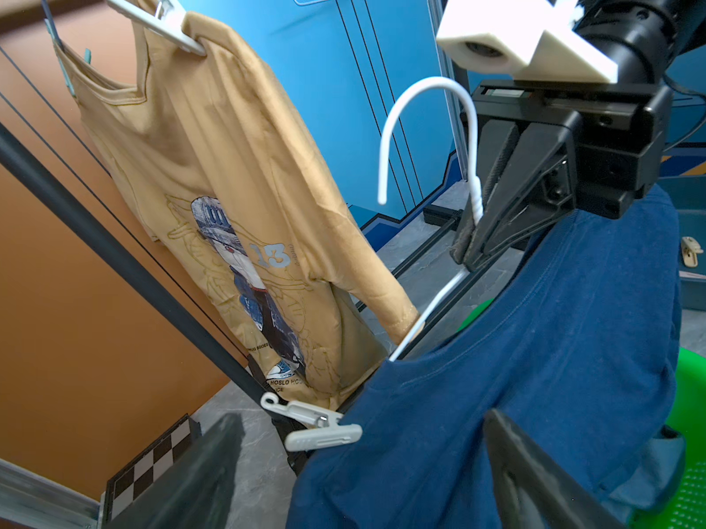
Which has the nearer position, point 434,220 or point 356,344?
point 356,344

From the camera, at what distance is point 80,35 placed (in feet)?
1.407

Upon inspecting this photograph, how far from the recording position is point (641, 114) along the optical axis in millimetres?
127

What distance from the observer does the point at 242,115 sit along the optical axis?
0.676 ft

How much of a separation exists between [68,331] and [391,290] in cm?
58.6

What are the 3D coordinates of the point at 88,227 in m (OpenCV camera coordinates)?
(-0.261, -0.035, 0.304)

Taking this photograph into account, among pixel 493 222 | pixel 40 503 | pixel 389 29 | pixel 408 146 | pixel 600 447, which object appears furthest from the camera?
pixel 408 146

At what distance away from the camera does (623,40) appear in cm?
14.9

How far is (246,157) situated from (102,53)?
0.396 meters

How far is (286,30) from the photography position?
0.569 m

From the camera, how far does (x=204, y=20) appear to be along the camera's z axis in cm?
18.5

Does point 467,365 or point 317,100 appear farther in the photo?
point 317,100

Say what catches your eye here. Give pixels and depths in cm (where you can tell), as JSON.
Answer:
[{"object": "white wire hanger", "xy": [438, 82]}, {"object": "ribbed pale-grey clothespin", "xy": [321, 425]}, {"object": "navy t-shirt", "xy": [547, 366], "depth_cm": 21.3}]

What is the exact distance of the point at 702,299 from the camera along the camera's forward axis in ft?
1.222

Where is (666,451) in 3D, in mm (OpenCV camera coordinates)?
(301, 168, 274)

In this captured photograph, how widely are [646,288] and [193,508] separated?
0.301m

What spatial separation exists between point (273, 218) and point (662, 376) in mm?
361

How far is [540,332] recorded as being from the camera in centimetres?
20.8
